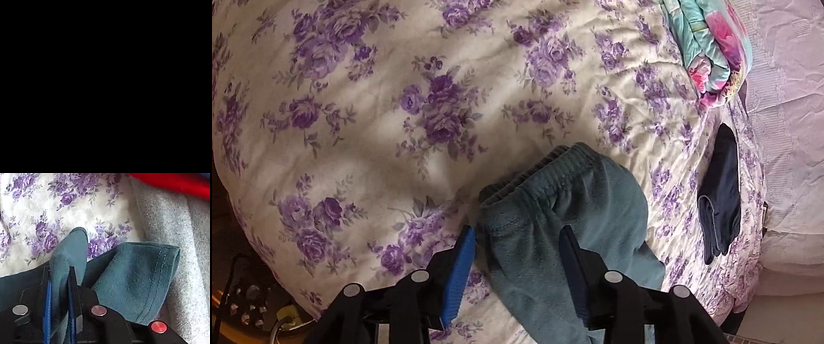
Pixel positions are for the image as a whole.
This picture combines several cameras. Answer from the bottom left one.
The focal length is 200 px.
Input: Between the spot at (50, 229) and the spot at (34, 307), which is at greater depth?
Output: The spot at (50, 229).
Input: Please report the distance between the lens and the spot at (124, 328). No need to be exact.
Output: 0.07m.
Input: For this image, is the spot at (36, 218) less than 0.18m away from the camera?
Output: No.
Input: Is the camera more than 0.5m away from the spot at (42, 178)?
Output: No.
Input: What's the camera depth reading for the spot at (138, 229)? No need to be exact.
Output: 0.19m.
